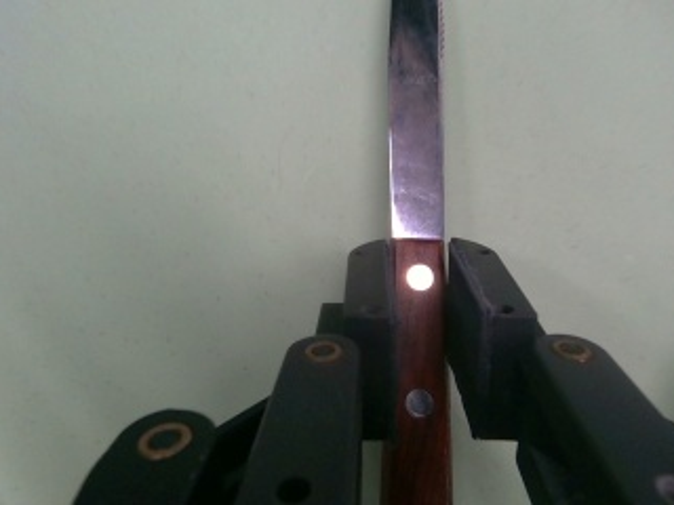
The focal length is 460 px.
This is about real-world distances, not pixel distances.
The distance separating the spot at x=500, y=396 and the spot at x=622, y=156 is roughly 8.8 cm.
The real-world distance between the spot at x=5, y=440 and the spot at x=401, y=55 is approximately 13.9 cm.
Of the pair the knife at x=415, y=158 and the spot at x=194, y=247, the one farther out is the spot at x=194, y=247.
